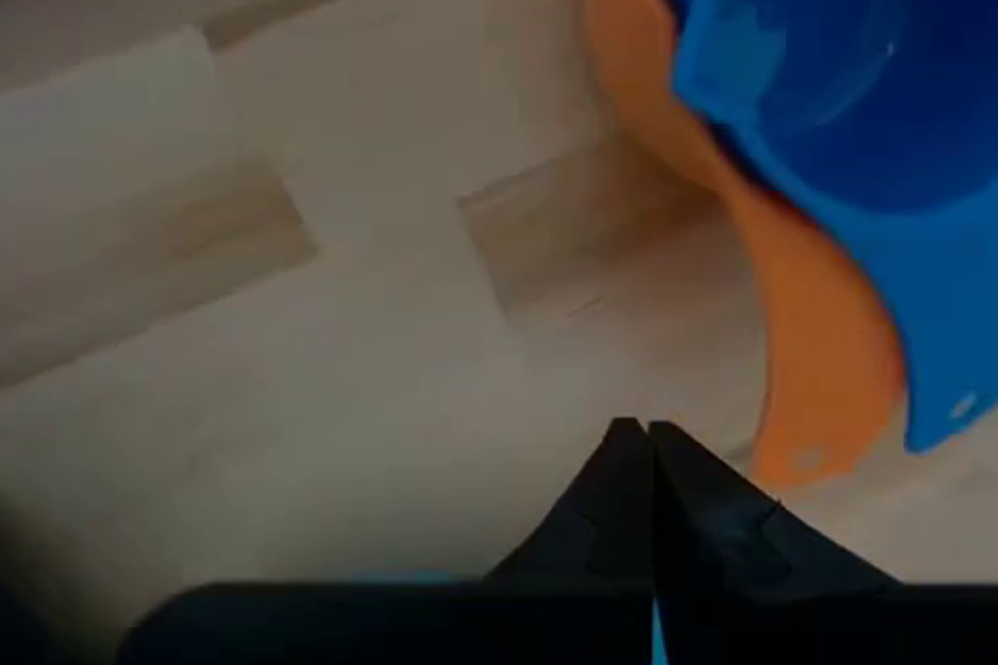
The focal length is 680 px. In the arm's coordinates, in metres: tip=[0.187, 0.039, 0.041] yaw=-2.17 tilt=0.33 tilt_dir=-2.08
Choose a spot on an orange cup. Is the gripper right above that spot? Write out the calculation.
Orange cup: at (833, 353)
Where the gripper would land: (552, 345)
Gap right in the image: about 0.038 m
Gap up in the image: about 0.012 m
Image right, in the arm's axes = (cos(yaw), sin(yaw)) = (cos(-2.17), sin(-2.17)) = (-0.564, -0.826)
Image up, in the arm's axes = (-sin(yaw), cos(yaw)) = (0.826, -0.564)
Move = gap right * image right + gap up * image up = 0.038 * (-0.564, -0.826) + 0.012 * (0.826, -0.564) = (-0.012, -0.038) m
Goal = tip + move = (0.187, 0.039) + (-0.012, -0.038) = (0.175, 0.001) m
Distance to move = sqrt((-0.012)^2 + (-0.038)^2) = 0.040 m
Lined up (within 0.02 m)? 0.040 >= 0.02, so no
